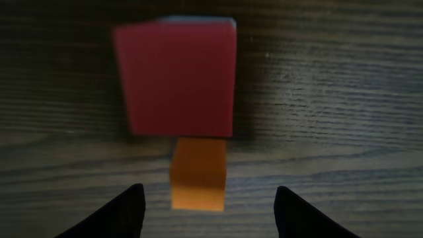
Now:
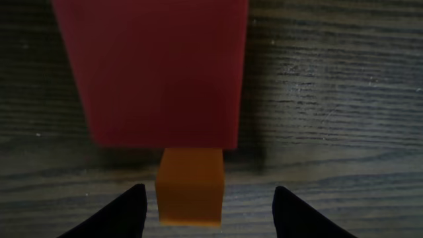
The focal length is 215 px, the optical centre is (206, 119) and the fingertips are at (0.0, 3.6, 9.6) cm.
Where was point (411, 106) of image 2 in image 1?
[389, 109]
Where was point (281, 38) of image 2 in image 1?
[274, 52]
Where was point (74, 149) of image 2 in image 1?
[99, 144]
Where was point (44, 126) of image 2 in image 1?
[75, 124]
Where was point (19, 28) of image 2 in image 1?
[62, 44]
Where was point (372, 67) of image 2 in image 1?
[352, 76]
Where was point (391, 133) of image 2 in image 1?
[374, 132]
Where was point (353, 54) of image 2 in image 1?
[335, 65]
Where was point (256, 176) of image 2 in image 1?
[255, 169]
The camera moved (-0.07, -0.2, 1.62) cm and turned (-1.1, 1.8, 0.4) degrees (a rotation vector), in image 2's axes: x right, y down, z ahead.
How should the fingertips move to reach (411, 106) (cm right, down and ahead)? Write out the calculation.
In image 1: (389, 109)
Lens distortion: small
With the camera's turn undone = (389, 109) rotated by (1.1, -1.8, -0.4) degrees = (378, 104)
Parallax in x = 378 − 411 = -33 px
Pixels from centre = 378 − 206 = 172 px
Depth = (focal length × move right − pixels from centre × move ahead) ÷ parallax = (215 × (-0.07) − 172 × 1.62) ÷ (-33) = (-15.05 − 278.64) ÷ (-33) = -293.69 ÷ (-33) = 8.9 cm
Right of the camera = (x − centre x) × depth ÷ focal length = (411 − 206) × 8.9 ÷ 215 = 8.5 cm
Down from the camera = (y − centre y) × depth ÷ focal length = (106 − 119) × 8.9 ÷ 215 = -0.5 cm
Offset = (right, down, depth) − fingertips = (8.5, -0.5, 8.9) − (0.0, 3.6, 9.6) = (8.5, -4.1, -0.7) cm
If I closed now, would that point be between the fingertips? no
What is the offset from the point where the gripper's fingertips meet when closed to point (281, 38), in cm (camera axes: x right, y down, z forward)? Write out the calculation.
In image 1: (274, 52)
Lens distortion: small
With the camera's turn undone = (274, 52) rotated by (1.1, -1.8, -0.4) degrees = (267, 48)
Parallax in x = 267 − 281 = -14 px
Pixels from centre = 267 − 206 = 61 px
Depth = (focal length × move right − pixels from centre × move ahead) ÷ parallax = (215 × (-0.07) − 61 × 1.62) ÷ (-14) = (-15.05 − 98.82) ÷ (-14) = -113.87 ÷ (-14) = 8.1 cm
Right of the camera = (x − centre x) × depth ÷ focal length = (281 − 206) × 8.1 ÷ 215 = 2.8 cm
Down from the camera = (y − centre y) × depth ÷ focal length = (38 − 119) × 8.1 ÷ 215 = -3.1 cm
Offset = (right, down, depth) − fingertips = (2.8, -3.1, 8.1) − (0.0, 3.6, 9.6) = (2.8, -6.7, -1.5) cm
If I closed now, would that point be between the fingertips? no
